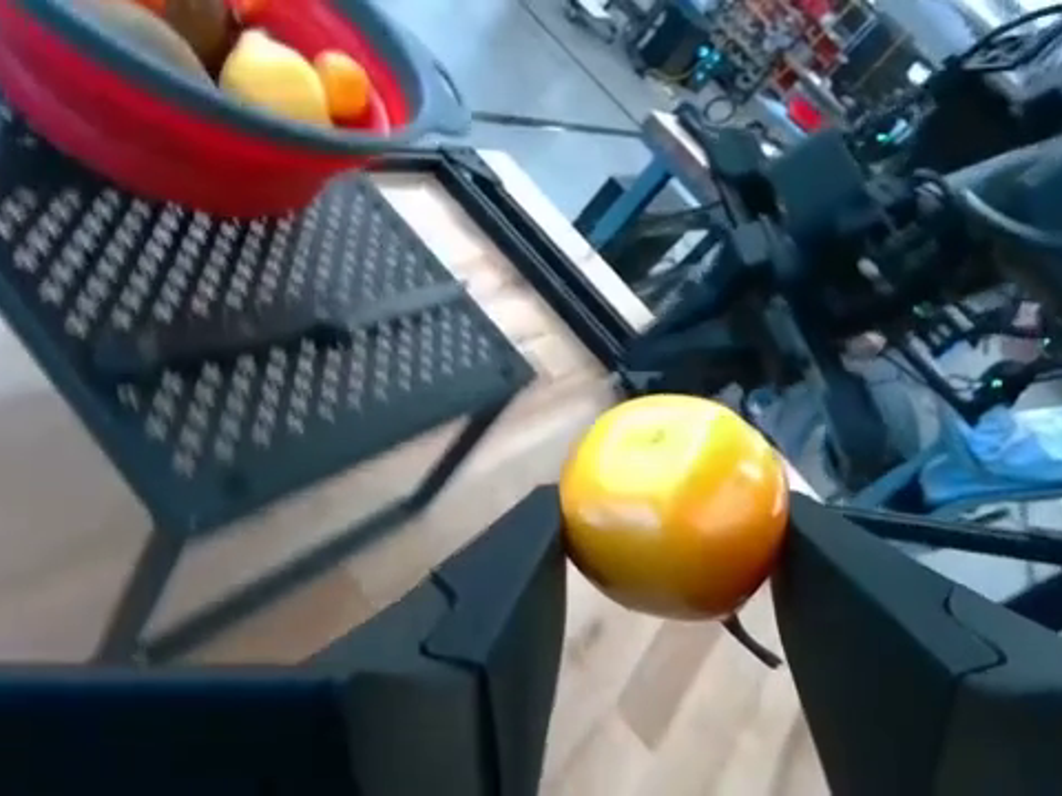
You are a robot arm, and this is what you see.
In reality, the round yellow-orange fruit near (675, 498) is 0.030 meters wide.
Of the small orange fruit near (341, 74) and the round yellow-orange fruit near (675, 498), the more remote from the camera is the small orange fruit.
